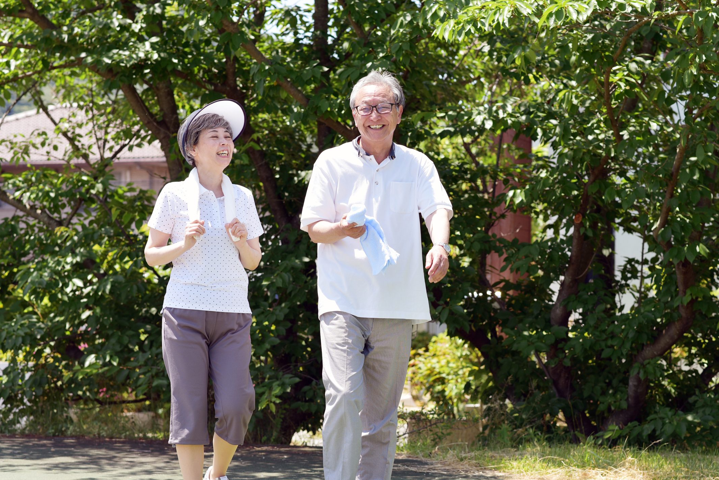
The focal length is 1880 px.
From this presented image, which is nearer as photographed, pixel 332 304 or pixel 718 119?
pixel 332 304

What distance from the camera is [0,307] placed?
1546 centimetres

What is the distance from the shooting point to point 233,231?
788cm

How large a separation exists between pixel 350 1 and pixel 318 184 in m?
5.84

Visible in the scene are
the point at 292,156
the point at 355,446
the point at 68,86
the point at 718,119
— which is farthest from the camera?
the point at 68,86

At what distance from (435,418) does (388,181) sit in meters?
7.18

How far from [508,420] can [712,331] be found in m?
1.69

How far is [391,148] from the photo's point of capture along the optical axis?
8.21 meters

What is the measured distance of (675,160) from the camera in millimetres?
12186

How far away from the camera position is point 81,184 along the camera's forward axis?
15.0 m

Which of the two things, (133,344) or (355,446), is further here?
(133,344)

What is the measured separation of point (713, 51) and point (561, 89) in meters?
2.42

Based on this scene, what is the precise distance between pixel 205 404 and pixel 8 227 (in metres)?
8.03

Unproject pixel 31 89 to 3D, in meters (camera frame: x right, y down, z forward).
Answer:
(-2.99, -1.37, 17.21)

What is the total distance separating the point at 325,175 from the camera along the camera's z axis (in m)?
8.02

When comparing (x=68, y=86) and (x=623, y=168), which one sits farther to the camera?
(x=68, y=86)

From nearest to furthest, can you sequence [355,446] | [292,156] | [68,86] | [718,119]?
[355,446], [718,119], [292,156], [68,86]

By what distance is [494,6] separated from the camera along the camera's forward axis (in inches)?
398

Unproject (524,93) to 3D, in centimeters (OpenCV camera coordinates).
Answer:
(144, -128, 1648)

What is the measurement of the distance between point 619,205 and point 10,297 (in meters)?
5.15

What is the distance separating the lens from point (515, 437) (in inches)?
543

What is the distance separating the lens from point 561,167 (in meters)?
12.8

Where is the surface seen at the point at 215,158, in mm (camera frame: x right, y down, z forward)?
(-624, -351, 8165)
